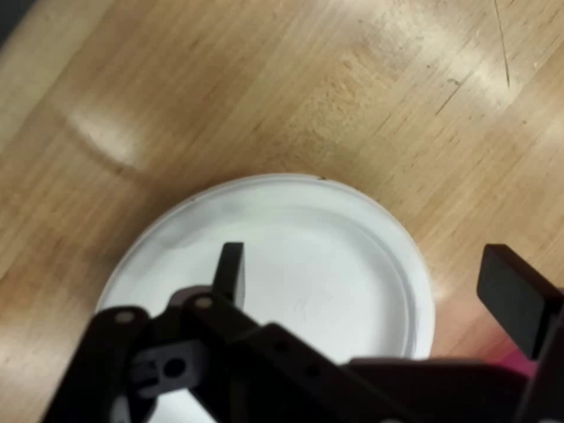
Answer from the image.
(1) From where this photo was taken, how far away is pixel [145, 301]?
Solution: 6.8 inches
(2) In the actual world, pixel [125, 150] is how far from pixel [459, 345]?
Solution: 7.9 inches
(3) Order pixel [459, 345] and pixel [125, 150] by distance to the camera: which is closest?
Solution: pixel [125, 150]
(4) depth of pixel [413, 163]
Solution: 7.8 inches
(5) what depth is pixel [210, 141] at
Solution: 6.8 inches
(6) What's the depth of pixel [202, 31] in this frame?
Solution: 6.4 inches
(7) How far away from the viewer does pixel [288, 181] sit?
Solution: 6.6 inches
